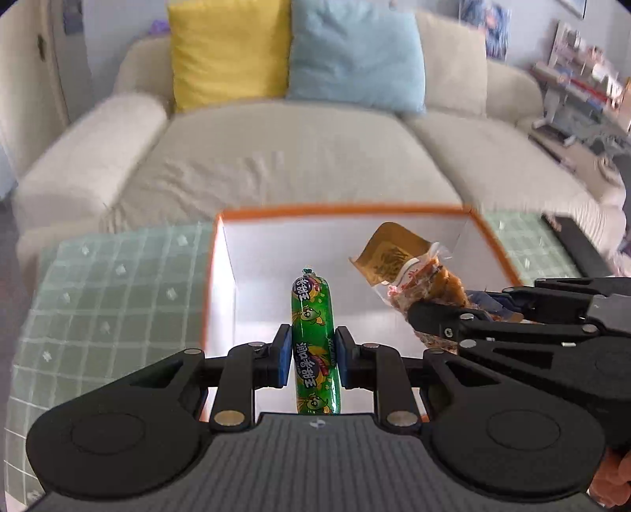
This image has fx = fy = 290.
| the orange box near x=414, y=208 distance from the green-check desk near x=111, y=284 | 40.8 cm |
| estimated depth of the green-check desk near x=111, y=284 | 34.0 cm |
| the orange box near x=414, y=208 camera range | 30.9 cm |
| the point at x=355, y=207 z-depth | 29.9 cm |
